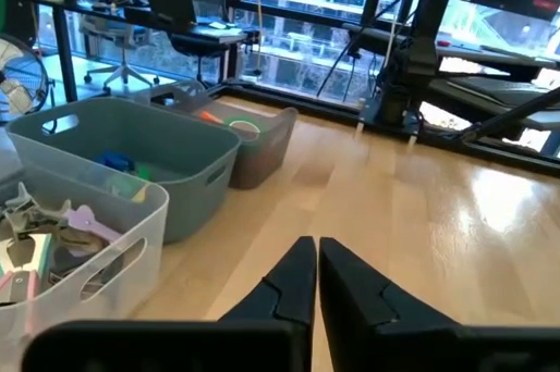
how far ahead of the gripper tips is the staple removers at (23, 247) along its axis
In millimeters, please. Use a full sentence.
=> Along where the gripper points, the separation between its tips and the staple removers at (23, 247) is 138 millimeters.
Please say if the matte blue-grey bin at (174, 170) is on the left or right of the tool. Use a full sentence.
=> To grasp the matte blue-grey bin at (174, 170), the jaws have to slide left.
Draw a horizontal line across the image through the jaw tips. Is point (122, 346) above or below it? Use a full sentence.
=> In the image, point (122, 346) is below the jaw tips.
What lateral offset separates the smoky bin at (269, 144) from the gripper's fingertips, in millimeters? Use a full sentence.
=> For the fingers to line up with the smoky bin at (269, 144), the hand should shift 26 millimeters left.
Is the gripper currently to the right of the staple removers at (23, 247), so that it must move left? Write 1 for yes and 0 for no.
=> 1
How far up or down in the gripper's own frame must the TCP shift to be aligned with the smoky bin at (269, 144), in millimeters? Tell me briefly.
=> You'd move 41 millimeters down.
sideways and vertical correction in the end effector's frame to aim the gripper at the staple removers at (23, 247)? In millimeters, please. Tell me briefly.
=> Go 207 millimeters left and 76 millimeters down.
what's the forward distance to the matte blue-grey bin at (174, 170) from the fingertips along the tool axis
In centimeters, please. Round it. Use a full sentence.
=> The forward offset of the matte blue-grey bin at (174, 170) from the gripper's fingertips along the tool axis is 33 centimeters.
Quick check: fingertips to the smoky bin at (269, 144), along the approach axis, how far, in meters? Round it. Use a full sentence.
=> The fingertips would come level with the smoky bin at (269, 144) after a forward move of 0.34 meters.
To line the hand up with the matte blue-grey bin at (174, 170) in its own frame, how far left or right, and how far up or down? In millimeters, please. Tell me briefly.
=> You'd move 144 millimeters left and 71 millimeters down.
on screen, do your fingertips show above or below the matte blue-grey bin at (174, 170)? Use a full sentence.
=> In the image, the fingertips are below the matte blue-grey bin at (174, 170).
